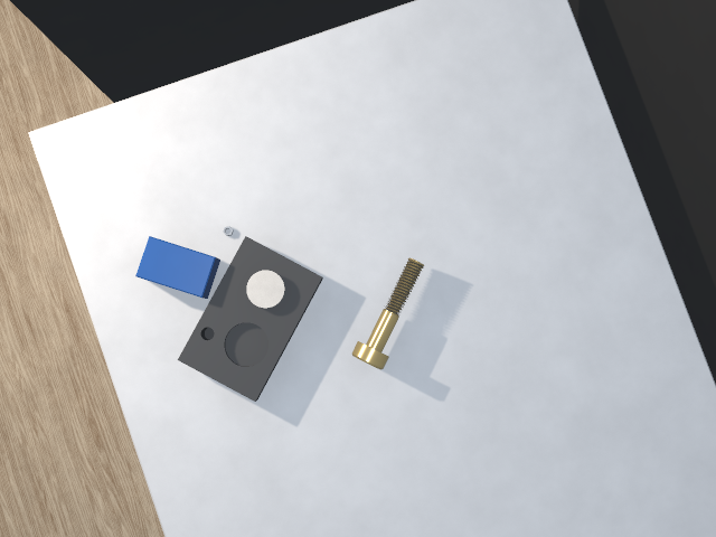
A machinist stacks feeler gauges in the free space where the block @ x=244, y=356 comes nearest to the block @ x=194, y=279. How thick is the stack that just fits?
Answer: 0.3 inches
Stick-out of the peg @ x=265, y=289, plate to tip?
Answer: 0.3 inches
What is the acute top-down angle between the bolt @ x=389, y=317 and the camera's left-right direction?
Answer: 64 degrees
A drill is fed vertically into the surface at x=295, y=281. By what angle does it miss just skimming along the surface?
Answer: 90 degrees
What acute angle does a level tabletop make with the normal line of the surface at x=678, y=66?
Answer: 0 degrees
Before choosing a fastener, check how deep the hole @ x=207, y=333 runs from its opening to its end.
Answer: 0.9 inches
